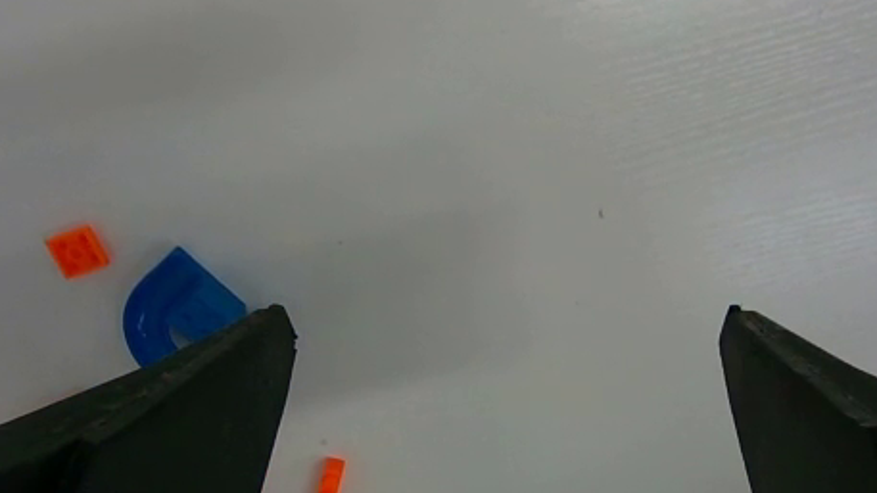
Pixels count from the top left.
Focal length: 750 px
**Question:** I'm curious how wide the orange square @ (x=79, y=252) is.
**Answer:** 0.018m

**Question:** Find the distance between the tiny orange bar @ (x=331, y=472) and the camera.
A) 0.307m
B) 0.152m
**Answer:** A) 0.307m

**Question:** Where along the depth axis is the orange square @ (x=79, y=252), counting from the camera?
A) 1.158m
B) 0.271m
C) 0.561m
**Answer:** B) 0.271m

